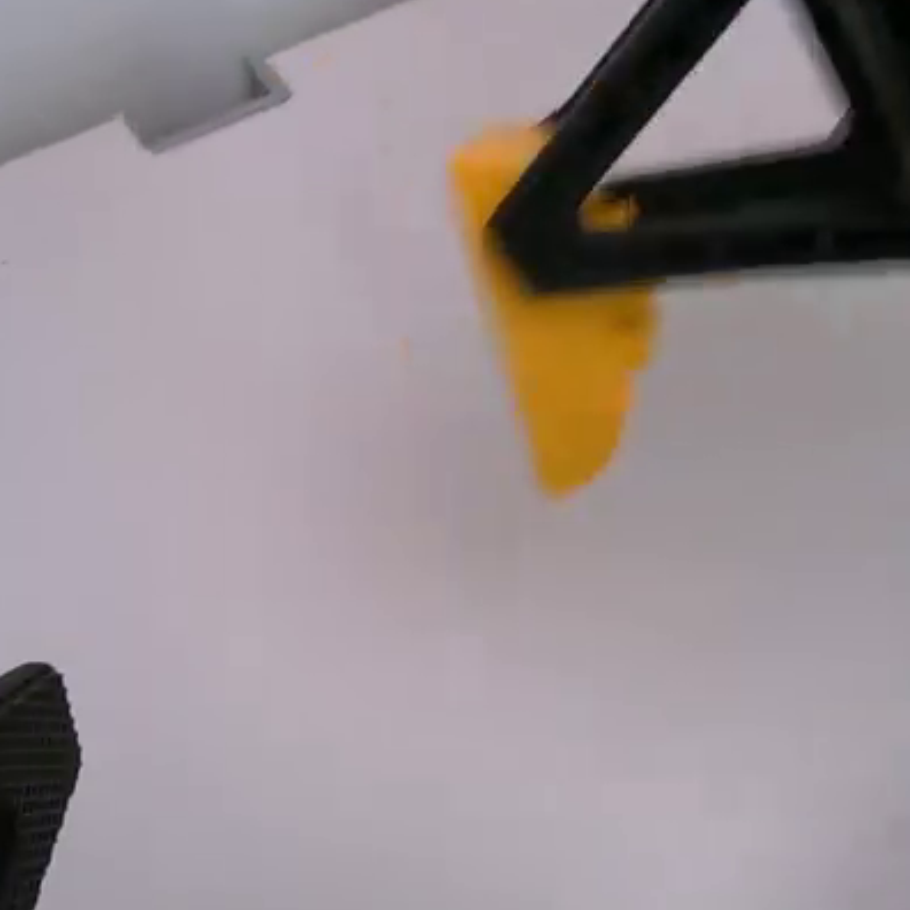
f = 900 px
- Move the jaws to point at the yellow curved block: how far each way?
- Right 1.2 centimeters / up 1.0 centimeters.
- Still short of the yellow curved block after the jaws advance 9 centimeters straight ahead?
(A) Yes (B) No
- (B) No
